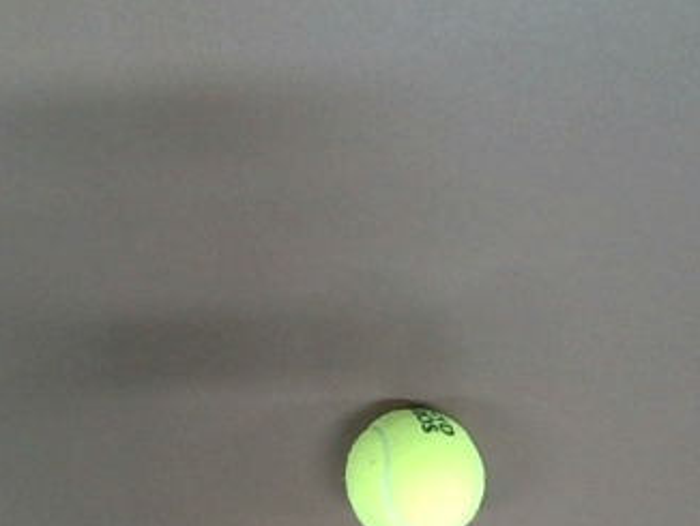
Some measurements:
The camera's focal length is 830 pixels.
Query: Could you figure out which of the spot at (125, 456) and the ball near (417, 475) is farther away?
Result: spot at (125, 456)
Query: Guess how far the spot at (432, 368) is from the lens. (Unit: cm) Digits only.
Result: 41.6
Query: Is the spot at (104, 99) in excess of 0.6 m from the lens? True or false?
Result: false
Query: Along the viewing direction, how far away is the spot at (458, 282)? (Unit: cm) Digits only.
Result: 40.3
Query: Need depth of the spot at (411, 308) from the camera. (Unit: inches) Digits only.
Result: 16.0
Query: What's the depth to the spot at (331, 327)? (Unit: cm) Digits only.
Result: 41.0
